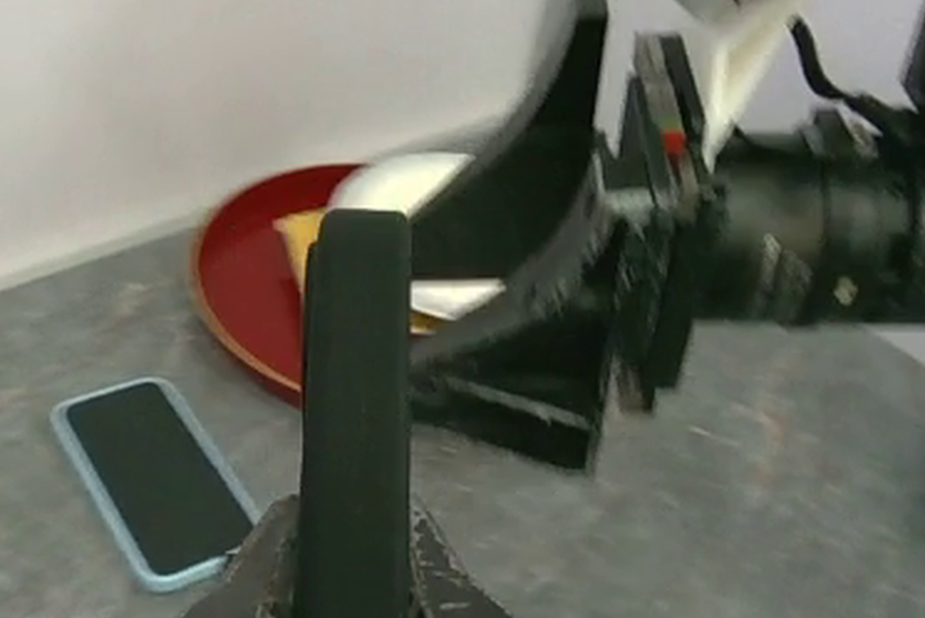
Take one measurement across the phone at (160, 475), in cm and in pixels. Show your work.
Physical span ≈ 7.9 cm
Edges: (100, 509), (215, 445)
Span in the image = √((215 - 100)² + (509 - 445)²) = 132 px
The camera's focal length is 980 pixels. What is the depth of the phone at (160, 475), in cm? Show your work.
Distance = focal length · physical span / span in the image = 980 · 7.9 / 132 = 58.7 cm
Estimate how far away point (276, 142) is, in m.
0.82
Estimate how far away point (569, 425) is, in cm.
28.6
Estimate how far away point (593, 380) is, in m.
0.28
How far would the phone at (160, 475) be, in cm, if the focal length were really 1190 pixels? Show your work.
Distance = focal length · physical span / span in the image = 1190 · 7.9 / 132 = 71.2 cm
